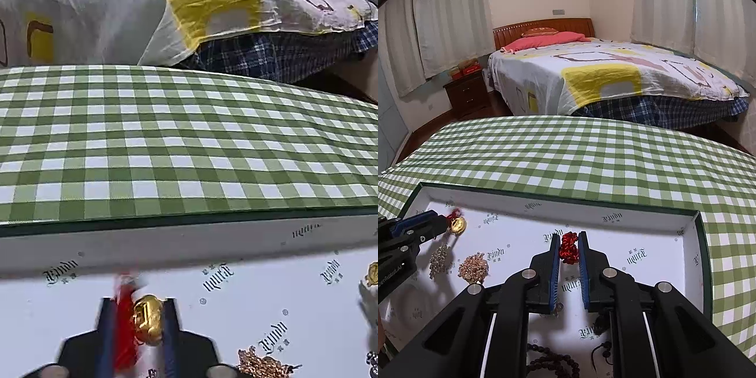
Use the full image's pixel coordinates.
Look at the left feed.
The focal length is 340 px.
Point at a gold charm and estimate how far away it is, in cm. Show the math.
Position in the image: (147, 311)
Opposite edges: (146, 345), (147, 294)
Size in pixels = √((147 - 146)² + (345 - 294)²) = 51 px
Real size ≈ 2.2 cm
Depth = focal length × real size / size in pixels = 340 × 2.2 / 51 = 14.7 cm
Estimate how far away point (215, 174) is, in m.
0.221
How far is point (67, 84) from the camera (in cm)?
30.6
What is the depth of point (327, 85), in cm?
136.4
